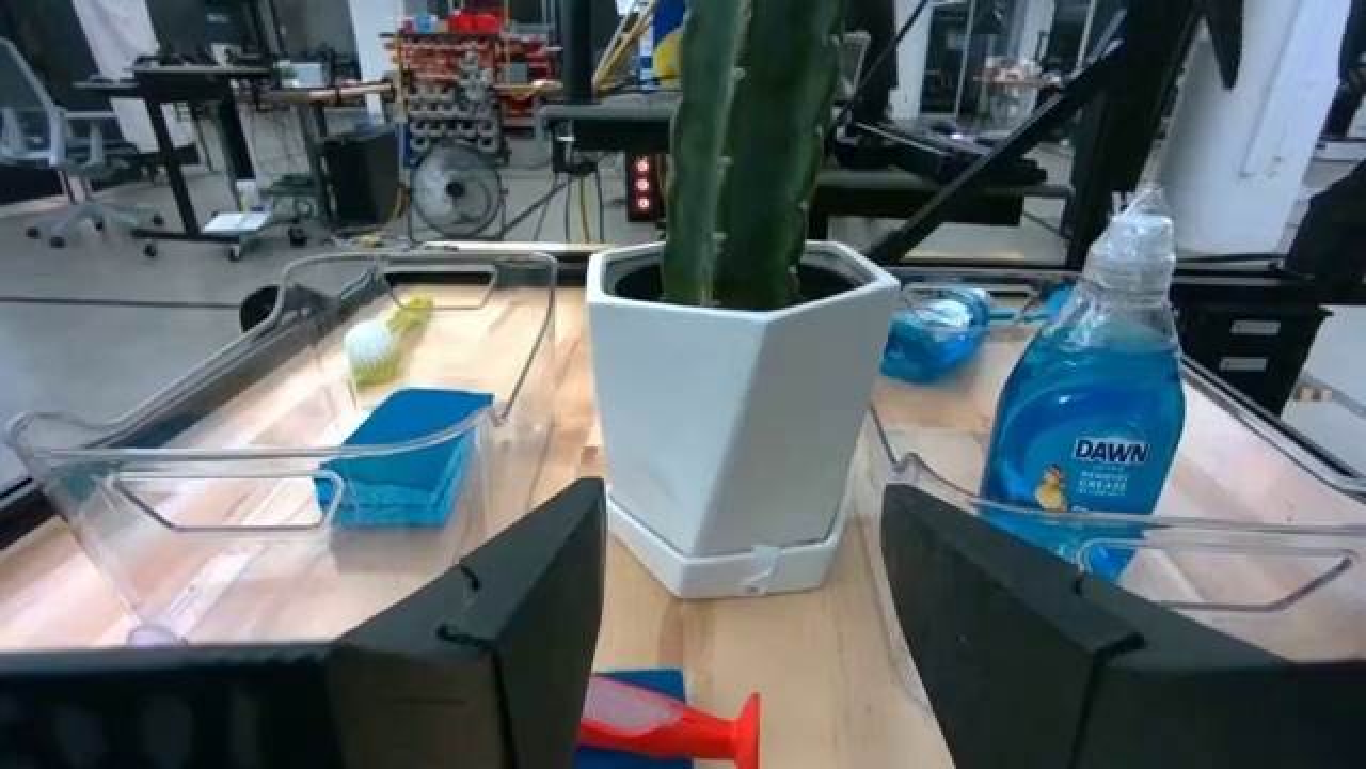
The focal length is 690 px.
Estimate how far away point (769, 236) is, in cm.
27.3
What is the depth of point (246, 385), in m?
0.491
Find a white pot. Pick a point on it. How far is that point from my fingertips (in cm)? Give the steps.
Where the fingertips would meet: at (752, 510), depth ≈ 11.0 cm
White pot: at (735, 406), depth ≈ 27.6 cm
Ahead = object depth − fingertip depth = 27.6 − 11.0 = 16.6 cm
Right of the fingertips ≈ 0.9 cm
Down from the fingertips ≈ -1.2 cm
Straight-line distance = √(ahead² + right² + down²) = √(16.6² + 0.9² + (-1.2)²) = 16.7 cm
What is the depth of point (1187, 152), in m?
3.342
